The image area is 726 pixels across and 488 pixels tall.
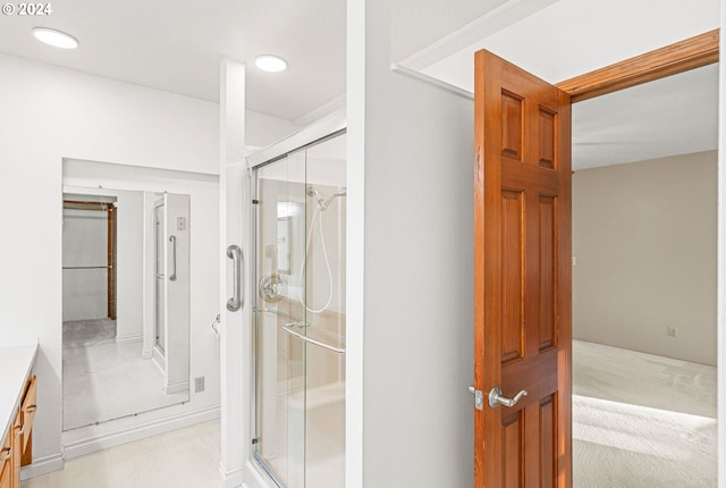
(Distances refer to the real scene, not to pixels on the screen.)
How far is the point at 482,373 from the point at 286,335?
1.18m

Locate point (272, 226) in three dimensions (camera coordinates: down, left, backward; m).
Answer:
(-0.10, 0.51, -2.14)

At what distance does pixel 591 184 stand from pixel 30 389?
595 cm

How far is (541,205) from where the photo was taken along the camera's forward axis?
143 cm

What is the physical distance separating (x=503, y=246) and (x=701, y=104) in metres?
2.85

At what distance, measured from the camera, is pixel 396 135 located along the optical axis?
48.3 inches

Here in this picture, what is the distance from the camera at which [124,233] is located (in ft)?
9.21

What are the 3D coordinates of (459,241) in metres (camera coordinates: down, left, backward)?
(-0.01, -0.37, -1.44)

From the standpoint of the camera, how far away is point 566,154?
1.56 m

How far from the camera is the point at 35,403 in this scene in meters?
2.25

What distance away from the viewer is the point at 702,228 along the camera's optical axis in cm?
439

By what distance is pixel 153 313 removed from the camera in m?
2.90

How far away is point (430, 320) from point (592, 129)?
9.92 feet

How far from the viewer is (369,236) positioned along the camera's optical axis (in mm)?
1158

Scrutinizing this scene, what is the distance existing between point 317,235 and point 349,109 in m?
0.73

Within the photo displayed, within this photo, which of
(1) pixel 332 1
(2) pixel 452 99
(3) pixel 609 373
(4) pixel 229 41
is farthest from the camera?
(3) pixel 609 373

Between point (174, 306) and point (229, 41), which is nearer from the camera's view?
point (229, 41)

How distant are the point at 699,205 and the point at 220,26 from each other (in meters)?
5.18

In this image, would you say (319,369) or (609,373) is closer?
(319,369)

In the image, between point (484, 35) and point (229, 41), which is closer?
point (484, 35)

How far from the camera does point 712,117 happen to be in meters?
3.12

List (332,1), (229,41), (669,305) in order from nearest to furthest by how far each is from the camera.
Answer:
(332,1) < (229,41) < (669,305)

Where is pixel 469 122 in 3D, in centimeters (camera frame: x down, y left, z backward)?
(-48, -42, -149)
